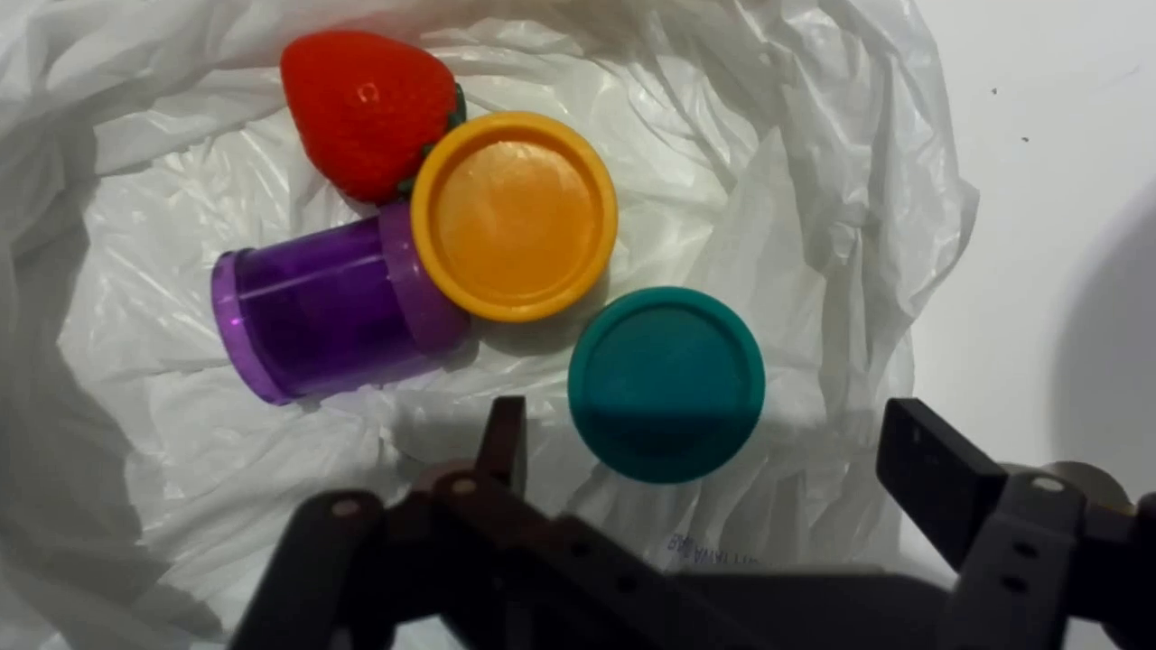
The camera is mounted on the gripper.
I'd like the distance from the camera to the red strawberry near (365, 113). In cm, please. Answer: 17.2
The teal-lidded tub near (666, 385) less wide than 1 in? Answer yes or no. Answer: no
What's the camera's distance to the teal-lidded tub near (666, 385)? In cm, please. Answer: 17.4
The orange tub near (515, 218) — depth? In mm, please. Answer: 168
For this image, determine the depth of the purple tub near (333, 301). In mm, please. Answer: 178
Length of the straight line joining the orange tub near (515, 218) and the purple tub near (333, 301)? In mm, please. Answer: 55
